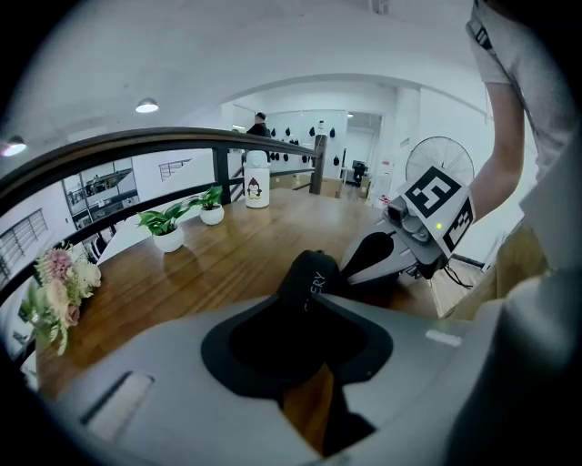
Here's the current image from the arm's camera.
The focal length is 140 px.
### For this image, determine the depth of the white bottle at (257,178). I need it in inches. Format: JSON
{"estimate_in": 15.8}

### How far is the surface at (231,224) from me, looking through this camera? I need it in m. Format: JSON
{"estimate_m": 0.338}

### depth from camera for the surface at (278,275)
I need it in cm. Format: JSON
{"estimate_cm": 20.6}

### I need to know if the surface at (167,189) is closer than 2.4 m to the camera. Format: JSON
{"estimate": true}

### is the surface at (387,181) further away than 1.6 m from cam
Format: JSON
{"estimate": true}

